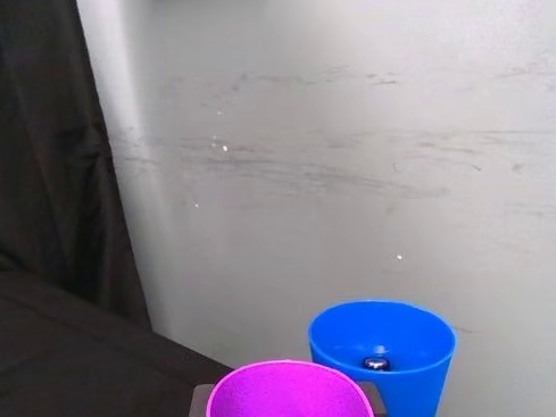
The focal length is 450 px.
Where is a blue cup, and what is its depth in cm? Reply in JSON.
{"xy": [350, 333], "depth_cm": 22.7}
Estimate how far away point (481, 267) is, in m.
0.57
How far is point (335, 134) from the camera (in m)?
0.64
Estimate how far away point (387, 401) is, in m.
0.18
